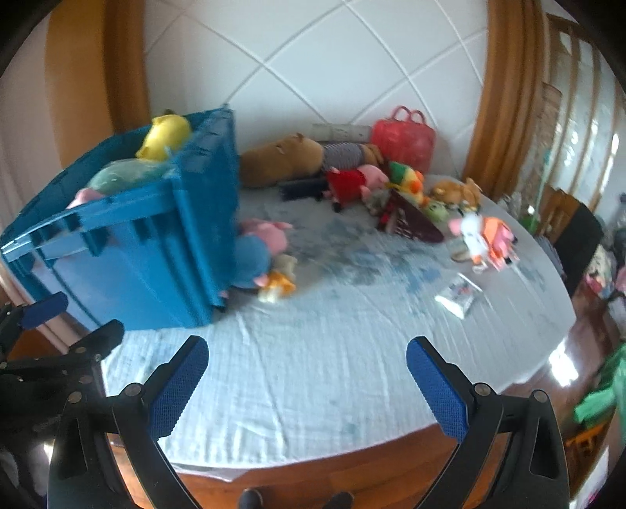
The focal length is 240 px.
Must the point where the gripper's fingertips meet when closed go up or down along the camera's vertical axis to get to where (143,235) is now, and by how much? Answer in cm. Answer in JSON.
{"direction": "up", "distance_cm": 7.0}

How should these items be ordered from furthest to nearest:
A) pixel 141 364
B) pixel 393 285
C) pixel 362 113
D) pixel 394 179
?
1. pixel 362 113
2. pixel 394 179
3. pixel 393 285
4. pixel 141 364

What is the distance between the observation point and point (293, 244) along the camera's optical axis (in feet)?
1.870

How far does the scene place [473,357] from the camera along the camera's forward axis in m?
0.359

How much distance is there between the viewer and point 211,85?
0.624m

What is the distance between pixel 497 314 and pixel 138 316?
2.443 ft

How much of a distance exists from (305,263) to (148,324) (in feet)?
1.154

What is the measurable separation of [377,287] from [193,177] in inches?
15.63

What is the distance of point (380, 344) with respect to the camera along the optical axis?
1.284 ft

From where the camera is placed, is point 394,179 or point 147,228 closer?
point 147,228

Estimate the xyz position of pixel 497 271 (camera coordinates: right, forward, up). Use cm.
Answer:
(53.1, 52.2, -1.4)

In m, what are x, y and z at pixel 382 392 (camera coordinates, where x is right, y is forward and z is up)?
(0.116, 0.330, -0.198)

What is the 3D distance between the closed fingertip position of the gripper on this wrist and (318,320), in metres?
0.305

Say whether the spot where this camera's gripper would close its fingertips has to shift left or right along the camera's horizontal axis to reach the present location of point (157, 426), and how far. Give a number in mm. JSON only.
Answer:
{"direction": "left", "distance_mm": 52}

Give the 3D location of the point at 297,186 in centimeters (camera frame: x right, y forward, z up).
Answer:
(-3.5, 73.9, 25.6)

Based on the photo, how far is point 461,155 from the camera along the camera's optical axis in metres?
1.032

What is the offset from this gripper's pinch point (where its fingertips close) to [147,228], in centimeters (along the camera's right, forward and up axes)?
(-17.5, 8.7, 7.8)

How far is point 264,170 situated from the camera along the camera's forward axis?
707mm

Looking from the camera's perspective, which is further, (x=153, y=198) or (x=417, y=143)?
(x=417, y=143)

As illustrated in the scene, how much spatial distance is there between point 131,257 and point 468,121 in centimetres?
145.1

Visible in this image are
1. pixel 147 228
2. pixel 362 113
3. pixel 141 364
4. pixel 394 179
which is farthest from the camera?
pixel 362 113

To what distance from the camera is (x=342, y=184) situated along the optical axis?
0.658m

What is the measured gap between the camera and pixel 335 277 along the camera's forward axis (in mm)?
500

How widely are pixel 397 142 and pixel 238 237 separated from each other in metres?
0.641

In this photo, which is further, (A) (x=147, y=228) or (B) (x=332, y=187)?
(B) (x=332, y=187)

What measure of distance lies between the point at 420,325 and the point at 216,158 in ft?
1.481

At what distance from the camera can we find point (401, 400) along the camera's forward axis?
1.042 feet
